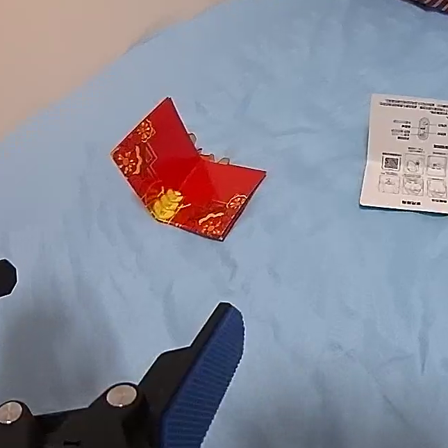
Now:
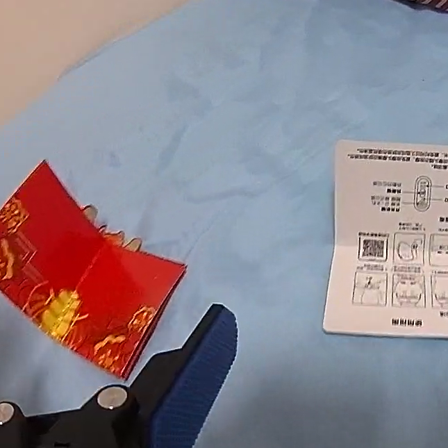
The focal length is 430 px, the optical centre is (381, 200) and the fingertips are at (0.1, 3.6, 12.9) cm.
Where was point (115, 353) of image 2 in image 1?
[216, 222]
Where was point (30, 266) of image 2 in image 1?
[151, 168]
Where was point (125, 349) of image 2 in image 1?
[224, 219]
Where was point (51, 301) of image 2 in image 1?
[161, 195]
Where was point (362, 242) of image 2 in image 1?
[384, 159]
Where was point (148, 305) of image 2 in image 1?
[241, 193]
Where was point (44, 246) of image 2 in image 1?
[161, 156]
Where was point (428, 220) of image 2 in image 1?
[427, 146]
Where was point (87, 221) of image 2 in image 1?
[190, 143]
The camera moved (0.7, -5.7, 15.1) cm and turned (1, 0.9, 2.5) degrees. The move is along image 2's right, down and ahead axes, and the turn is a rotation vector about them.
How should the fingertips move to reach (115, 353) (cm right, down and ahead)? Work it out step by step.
Same point in image 1: (216, 222)
Lens distortion: too large to triangulate
Depth by eye ~ 20.6 cm
Right of the camera ~ -15.7 cm
Down from the camera ~ 9.1 cm
From the fingertips = (right, down, depth) - fingertips = (-15.7, 9.1, 20.6) - (0.1, 3.6, 12.9) = (-15.8, 5.5, 7.7) cm
Between the fingers? no
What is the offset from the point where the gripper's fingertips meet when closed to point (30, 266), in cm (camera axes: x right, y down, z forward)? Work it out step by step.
Same point in image 1: (151, 168)
Lens distortion: too large to triangulate
Depth by eye ~ 20.8 cm
Right of the camera ~ -23.0 cm
Down from the camera ~ 4.3 cm
From the fingertips = (right, down, depth) - fingertips = (-23.0, 4.3, 20.8) - (0.1, 3.6, 12.9) = (-23.1, 0.7, 7.9) cm
Between the fingers? no
